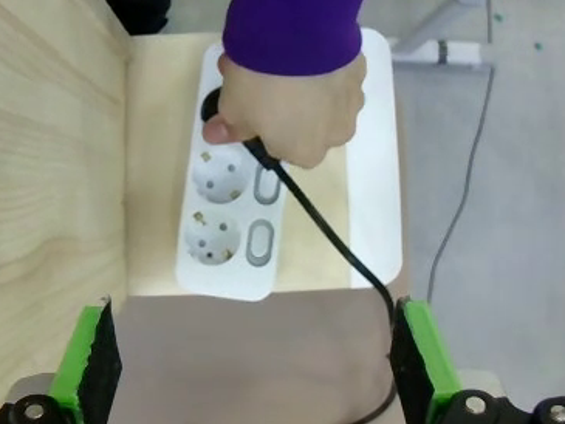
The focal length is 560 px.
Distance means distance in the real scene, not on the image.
distance pixel (x=171, y=262) to pixel (x=370, y=36): 23cm
pixel (x=370, y=36) or pixel (x=474, y=13) farther away: pixel (x=474, y=13)
farther of pixel (x=41, y=64) and pixel (x=76, y=310): pixel (x=76, y=310)
range to pixel (x=513, y=220): 144cm
pixel (x=155, y=352) z-depth: 46cm
line length pixel (x=513, y=220) to pixel (x=41, y=64): 143cm
pixel (x=171, y=262) distance from viewpoint: 41cm
